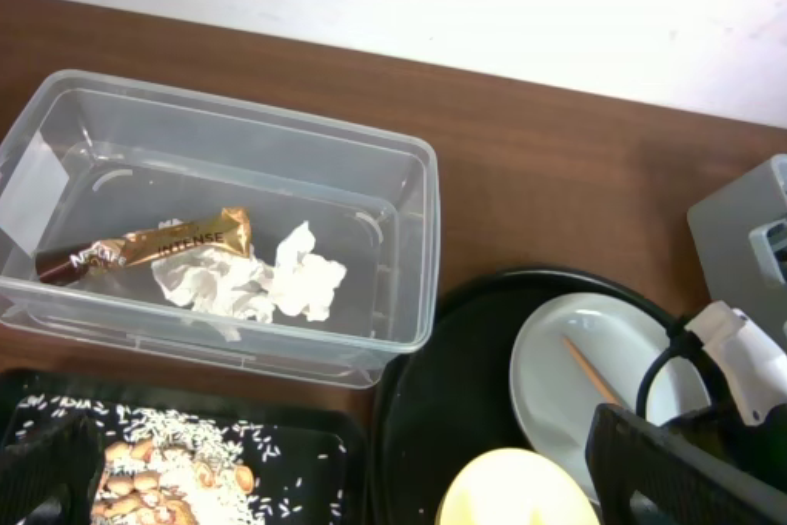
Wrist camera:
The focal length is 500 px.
<question>gripper pushed 10 centimeters where it points... still short of the shallow black tray located at column 308, row 431? Format: JSON</question>
<answer>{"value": true}</answer>
<question>gripper pushed 13 centimeters where it points... still short of the gold-brown wrapper located at column 222, row 231? Format: JSON</question>
<answer>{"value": true}</answer>
<question>I need to line up with the shallow black tray located at column 308, row 431. How far sideways in centimeters? Format: JSON Use signs: + is left.</question>
<answer>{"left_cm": 3.2}</answer>
